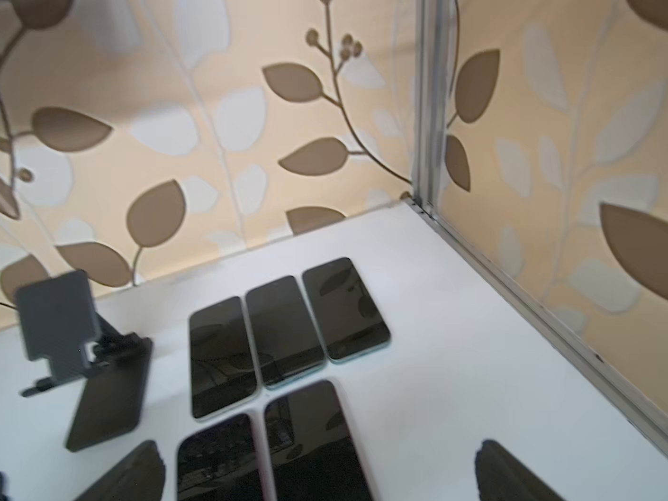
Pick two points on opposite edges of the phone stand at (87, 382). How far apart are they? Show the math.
True size ≈ 16.0 cm
Opposite edges: (80, 271), (91, 445)
Size in pixels = √((91 − 80)² + (445 − 271)²) = 174 px
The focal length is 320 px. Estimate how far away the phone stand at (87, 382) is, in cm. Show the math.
Distance = focal length × true size / size in pixels = 320 × 16.0 / 174 = 29.4 cm
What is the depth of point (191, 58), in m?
0.388
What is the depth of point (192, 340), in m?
0.380
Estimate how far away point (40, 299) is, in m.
0.303
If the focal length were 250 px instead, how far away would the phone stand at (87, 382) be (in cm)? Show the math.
Distance = focal length × true size / size in pixels = 250 × 16.0 / 174 = 23.0 cm
